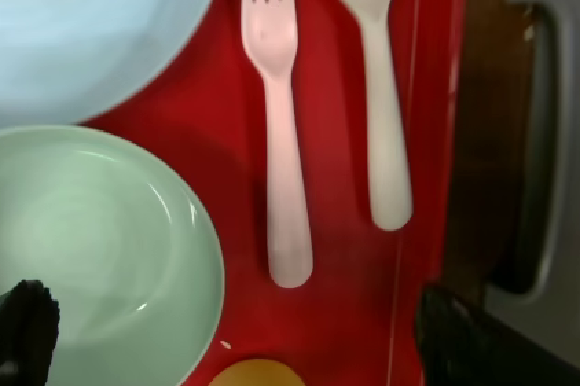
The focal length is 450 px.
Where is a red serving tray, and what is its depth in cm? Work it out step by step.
Location: (331, 326)
Edge pixels: (89, 126), (450, 154)
Span in the image = sqrt((450 - 89)^2 + (154 - 126)^2) = 362 px
Physical span ≈ 18.1 cm
Distance from the camera = focal length * physical span / span in the image = 450 * 18.1 / 362 = 22.5 cm
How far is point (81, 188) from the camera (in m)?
0.200
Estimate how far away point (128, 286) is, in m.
0.213
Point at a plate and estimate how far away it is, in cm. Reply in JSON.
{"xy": [50, 205], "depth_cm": 19.9}
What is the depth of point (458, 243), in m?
0.246
